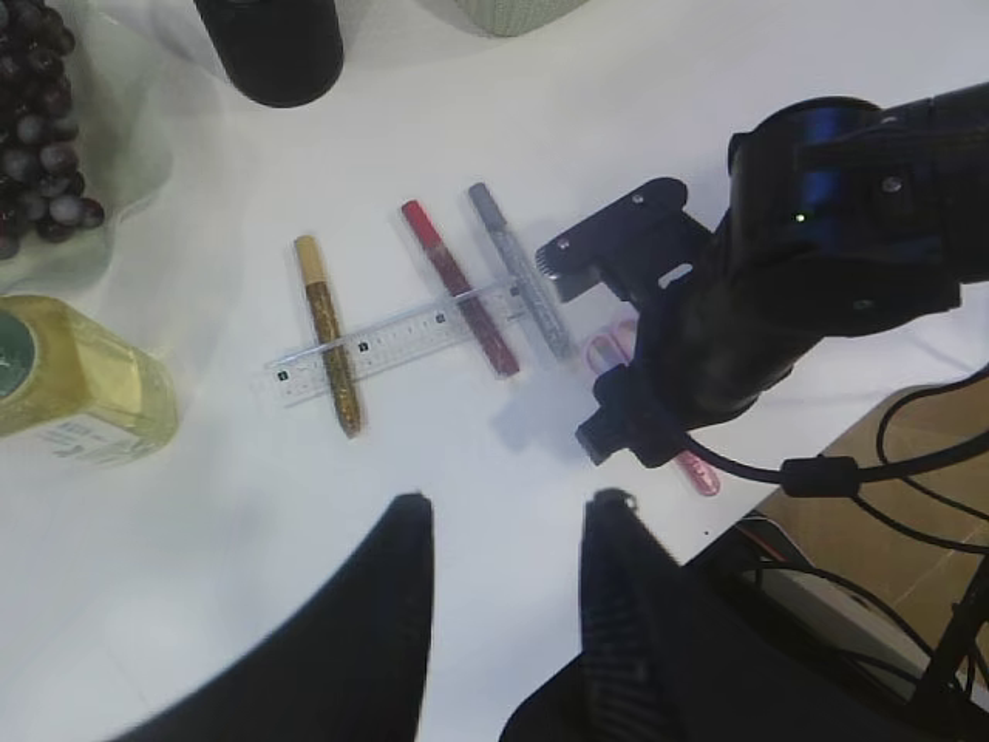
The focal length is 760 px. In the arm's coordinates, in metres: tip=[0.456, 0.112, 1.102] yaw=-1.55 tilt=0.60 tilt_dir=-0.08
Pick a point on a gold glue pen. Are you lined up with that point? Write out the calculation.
Gold glue pen: at (306, 248)
Where the gripper would land if it went straight down: (461, 525)
Error right in the picture ≈ -0.101 m
Error up in the picture ≈ 0.169 m
Picture right, in the arm's axes = (cos(yaw), sin(yaw)) = (cos(-1.55), sin(-1.55)) = (0.021, -1.000)
Picture up, in the arm's axes = (-sin(yaw), cos(yaw)) = (1.000, 0.021)
Move = error right · picture right + error up · picture up = -0.101 · (0.021, -1.000) + 0.169 · (1.000, 0.021) = (0.167, 0.105) m
Target = tip + move = (0.456, 0.112) + (0.167, 0.105) = (0.623, 0.217) m
Distance to move = √(0.167² + 0.105²) = 0.197 m
Lined up (within 0.02 m)? 0.197 ≥ 0.02, so no
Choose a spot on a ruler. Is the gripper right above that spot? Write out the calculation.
Ruler: at (430, 328)
Where the gripper would land if it went straight down: (461, 525)
Error right in the picture ≈ -0.022 m
Error up in the picture ≈ 0.119 m
Picture right, in the arm's axes = (cos(yaw), sin(yaw)) = (cos(-1.55), sin(-1.55)) = (0.021, -1.000)
Picture up, in the arm's axes = (-sin(yaw), cos(yaw)) = (1.000, 0.021)
Move = error right · picture right + error up · picture up = -0.022 · (0.021, -1.000) + 0.119 · (1.000, 0.021) = (0.119, 0.024) m
Target = tip + move = (0.456, 0.112) + (0.119, 0.024) = (0.575, 0.136) m
Distance to move = √(0.119² + 0.024²) = 0.121 m
Lined up (within 0.02 m)? 0.121 ≥ 0.02, so no
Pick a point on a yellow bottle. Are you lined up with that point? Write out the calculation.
Yellow bottle: at (84, 398)
Where the gripper would land if it went straight down: (461, 525)
Error right in the picture ≈ -0.167 m
Error up in the picture ≈ 0.054 m
Picture right, in the arm's axes = (cos(yaw), sin(yaw)) = (cos(-1.55), sin(-1.55)) = (0.021, -1.000)
Picture up, in the arm's axes = (-sin(yaw), cos(yaw)) = (1.000, 0.021)
Move = error right · picture right + error up · picture up = -0.167 · (0.021, -1.000) + 0.054 · (1.000, 0.021) = (0.050, 0.168) m
Target = tip + move = (0.456, 0.112) + (0.050, 0.168) = (0.506, 0.280) m
Distance to move = √(0.050² + 0.168²) = 0.175 m
Lined up (within 0.02 m)? 0.175 ≥ 0.02, so no
